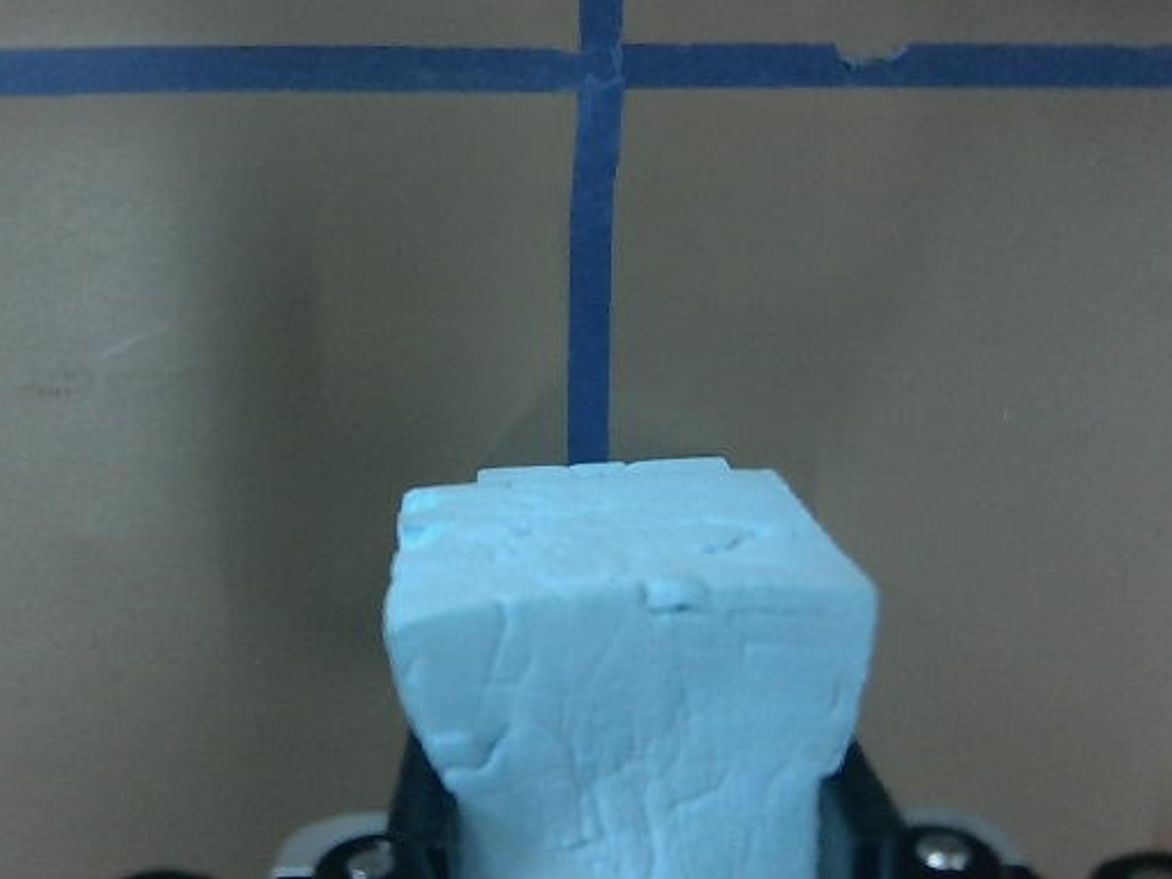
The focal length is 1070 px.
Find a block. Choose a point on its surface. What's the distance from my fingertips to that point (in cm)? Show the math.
Where the fingertips would meet: pixel (621, 755), depth ≈ 16.0 cm
Block: pixel (628, 644), depth ≈ 15.1 cm
Ahead = object depth - fingertip depth = 15.1 - 16.0 = -0.9 cm
Right of the fingertips ≈ 0.0 cm
Down from the fingertips ≈ -1.9 cm
Straight-line distance = sqrt(ahead^2 + right^2 + down^2) = sqrt((-0.9)^2 + 0.0^2 + (-1.9)^2) = 2.1 cm
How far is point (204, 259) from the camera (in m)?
0.244
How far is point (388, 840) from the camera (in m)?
0.116
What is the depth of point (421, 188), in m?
0.243
